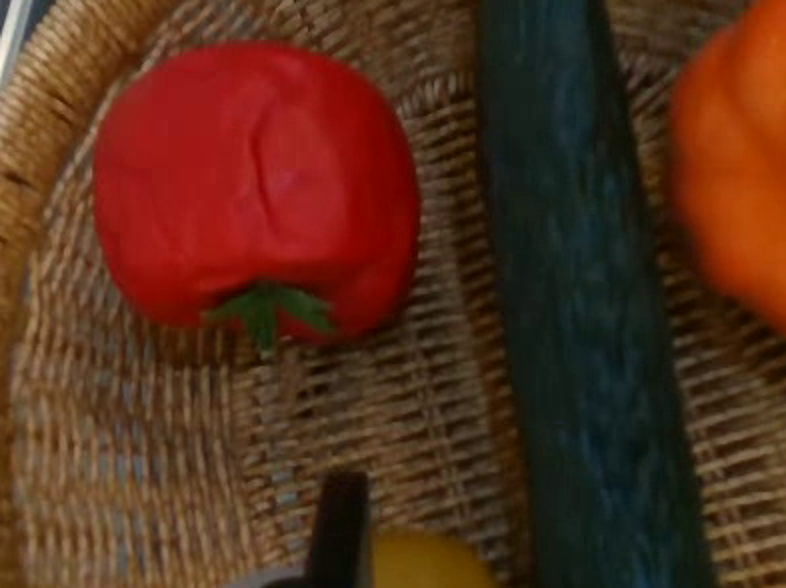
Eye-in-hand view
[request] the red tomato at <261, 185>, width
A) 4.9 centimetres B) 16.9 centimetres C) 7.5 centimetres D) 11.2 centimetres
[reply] C) 7.5 centimetres
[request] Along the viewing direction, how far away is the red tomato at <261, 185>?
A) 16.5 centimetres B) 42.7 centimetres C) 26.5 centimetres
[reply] C) 26.5 centimetres
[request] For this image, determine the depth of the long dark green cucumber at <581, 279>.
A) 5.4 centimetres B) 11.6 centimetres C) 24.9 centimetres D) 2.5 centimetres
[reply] C) 24.9 centimetres
